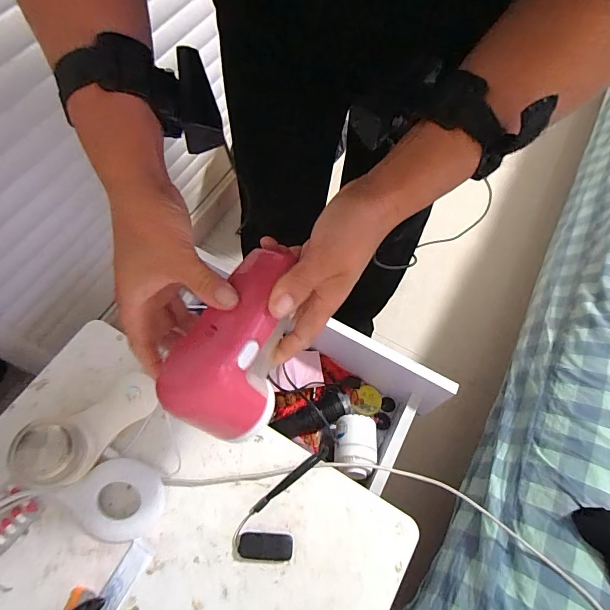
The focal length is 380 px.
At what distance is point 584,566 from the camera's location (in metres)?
0.39

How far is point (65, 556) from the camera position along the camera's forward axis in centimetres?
36.9

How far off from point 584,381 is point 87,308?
0.88m

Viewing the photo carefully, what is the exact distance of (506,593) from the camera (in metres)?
0.39

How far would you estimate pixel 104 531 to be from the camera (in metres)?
0.37

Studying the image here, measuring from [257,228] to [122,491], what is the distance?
389 millimetres

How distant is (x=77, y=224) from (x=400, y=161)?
65.0 cm

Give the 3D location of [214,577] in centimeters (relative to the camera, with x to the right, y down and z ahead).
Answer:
(-9.2, 27.6, 37.0)

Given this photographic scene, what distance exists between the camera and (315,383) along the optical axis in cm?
58.7

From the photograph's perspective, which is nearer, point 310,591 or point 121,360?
point 310,591

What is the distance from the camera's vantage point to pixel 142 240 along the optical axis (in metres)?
0.24

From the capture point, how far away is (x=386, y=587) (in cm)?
37.5

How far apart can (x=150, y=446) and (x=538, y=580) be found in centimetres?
43.6

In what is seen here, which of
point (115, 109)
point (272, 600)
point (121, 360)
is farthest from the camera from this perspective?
point (121, 360)

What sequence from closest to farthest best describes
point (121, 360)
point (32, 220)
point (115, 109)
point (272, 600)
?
1. point (115, 109)
2. point (272, 600)
3. point (121, 360)
4. point (32, 220)

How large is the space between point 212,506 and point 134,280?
0.28m

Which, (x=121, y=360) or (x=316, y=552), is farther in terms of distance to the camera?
(x=121, y=360)

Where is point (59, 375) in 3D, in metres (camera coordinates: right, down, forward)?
(-0.300, 0.087, 0.452)

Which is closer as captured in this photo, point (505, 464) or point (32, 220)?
point (505, 464)

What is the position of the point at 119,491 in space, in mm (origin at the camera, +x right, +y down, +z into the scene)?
(-202, 203, 398)

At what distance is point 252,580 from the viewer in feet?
1.22

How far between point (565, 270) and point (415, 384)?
0.37m

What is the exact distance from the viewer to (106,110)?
0.814 ft
